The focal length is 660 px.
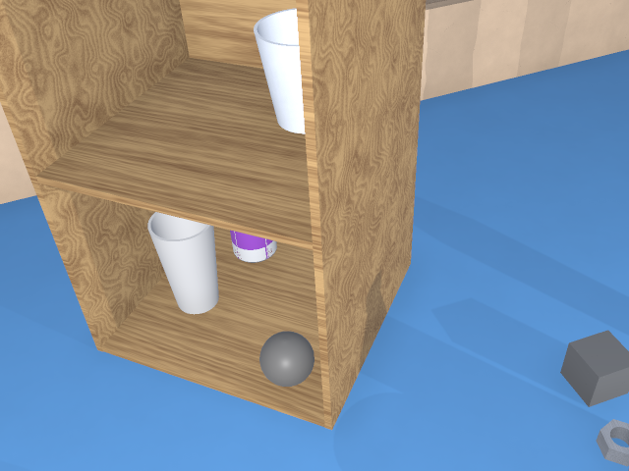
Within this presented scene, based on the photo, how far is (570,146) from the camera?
959 millimetres

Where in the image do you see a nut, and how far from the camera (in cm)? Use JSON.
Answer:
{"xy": [610, 446], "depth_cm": 56.3}

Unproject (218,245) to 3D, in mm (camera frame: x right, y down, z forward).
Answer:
(-118, 13, 813)

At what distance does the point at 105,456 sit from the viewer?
1.967 feet

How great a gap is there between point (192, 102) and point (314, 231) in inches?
9.98

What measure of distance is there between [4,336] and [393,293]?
1.413ft

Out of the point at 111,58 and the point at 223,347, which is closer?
the point at 111,58

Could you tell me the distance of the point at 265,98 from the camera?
64.3cm

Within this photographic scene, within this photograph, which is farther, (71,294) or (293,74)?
(71,294)

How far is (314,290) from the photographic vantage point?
0.74 metres

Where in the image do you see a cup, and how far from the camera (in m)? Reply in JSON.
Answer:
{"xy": [187, 260], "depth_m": 0.665}

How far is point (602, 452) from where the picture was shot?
575 millimetres

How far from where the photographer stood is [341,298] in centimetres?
54.3

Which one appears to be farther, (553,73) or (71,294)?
(553,73)

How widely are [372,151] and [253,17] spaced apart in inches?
8.97

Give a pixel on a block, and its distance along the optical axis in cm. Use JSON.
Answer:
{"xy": [597, 368], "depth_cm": 59.4}

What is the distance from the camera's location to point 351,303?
57.4 cm

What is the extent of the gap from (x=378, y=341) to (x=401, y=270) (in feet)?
0.31

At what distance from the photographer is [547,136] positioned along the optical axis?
0.98 metres

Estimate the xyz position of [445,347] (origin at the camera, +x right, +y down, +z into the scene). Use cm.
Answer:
(13.5, 11.6, 67.8)

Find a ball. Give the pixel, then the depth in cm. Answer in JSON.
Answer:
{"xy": [287, 358], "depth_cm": 60.9}
